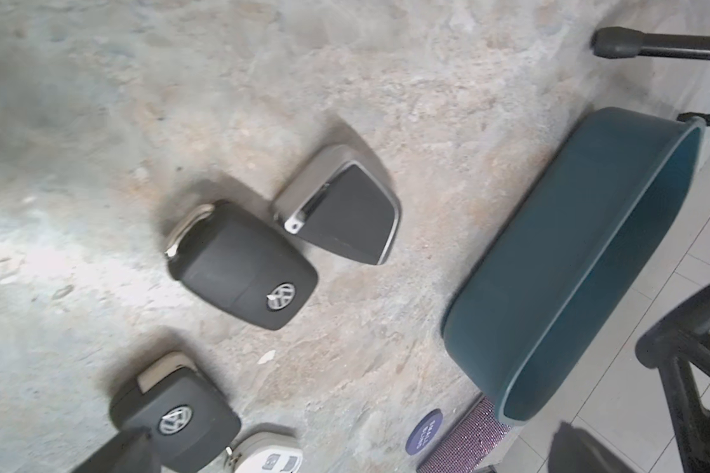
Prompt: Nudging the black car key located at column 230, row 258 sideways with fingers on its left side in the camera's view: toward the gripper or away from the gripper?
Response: Toward the gripper.

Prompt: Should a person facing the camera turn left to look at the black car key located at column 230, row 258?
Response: No.

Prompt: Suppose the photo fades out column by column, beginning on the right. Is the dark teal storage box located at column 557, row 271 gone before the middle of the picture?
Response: Yes.

